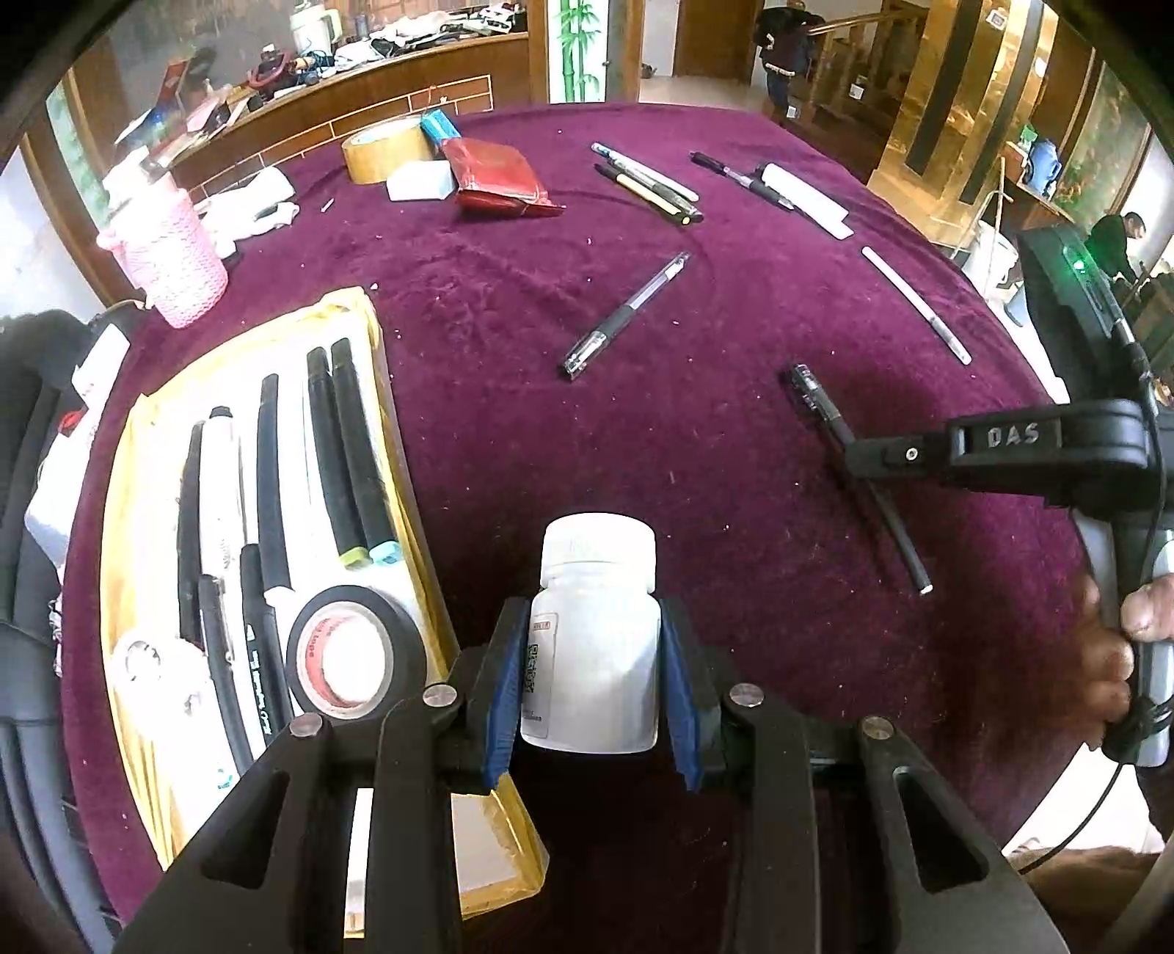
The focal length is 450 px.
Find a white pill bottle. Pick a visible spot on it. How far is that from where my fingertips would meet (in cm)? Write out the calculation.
Where the fingertips would meet: pixel (587, 613), depth: about 13.1 cm
White pill bottle: pixel (594, 631), depth: about 9.5 cm
Ahead = object depth - fingertip depth = 9.5 - 13.1 = -3.6 cm
Right of the fingertips: about 0.2 cm
Down from the fingertips: about -0.5 cm
Straight-line distance = sqrt(ahead^2 + right^2 + down^2) = sqrt((-3.6)^2 + 0.2^2 + (-0.5)^2) = 3.6 cm
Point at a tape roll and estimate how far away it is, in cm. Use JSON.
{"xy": [381, 150], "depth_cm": 32.6}
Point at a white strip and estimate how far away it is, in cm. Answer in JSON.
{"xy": [806, 198], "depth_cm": 33.3}
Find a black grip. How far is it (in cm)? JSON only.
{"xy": [624, 313], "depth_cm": 24.4}
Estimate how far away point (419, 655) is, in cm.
14.9
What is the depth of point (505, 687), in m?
0.083
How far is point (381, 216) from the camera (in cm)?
31.6
